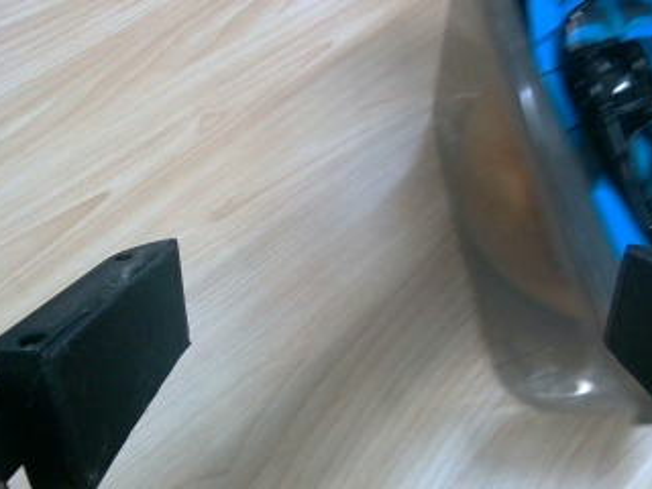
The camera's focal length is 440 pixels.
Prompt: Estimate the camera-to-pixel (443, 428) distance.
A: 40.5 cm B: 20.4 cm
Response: B

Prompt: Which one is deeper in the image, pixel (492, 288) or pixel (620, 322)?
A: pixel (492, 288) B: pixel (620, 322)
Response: A

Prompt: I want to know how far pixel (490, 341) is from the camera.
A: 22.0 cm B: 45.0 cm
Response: A

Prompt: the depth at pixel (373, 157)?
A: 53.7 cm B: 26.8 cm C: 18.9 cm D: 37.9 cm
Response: B

